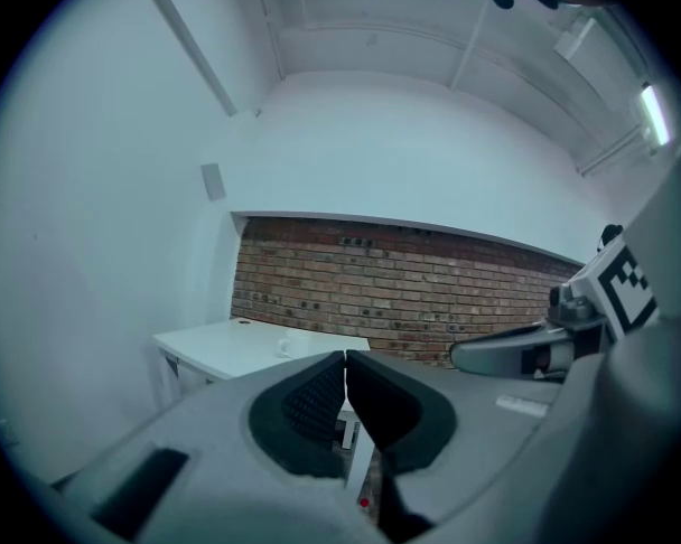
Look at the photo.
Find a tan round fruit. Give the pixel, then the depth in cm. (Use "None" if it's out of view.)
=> None
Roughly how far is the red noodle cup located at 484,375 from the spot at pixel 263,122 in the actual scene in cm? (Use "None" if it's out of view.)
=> None
Tell me the distance between the spot at pixel 216,183 and the spot at pixel 226,177. [cm]
=> 6.9 cm.
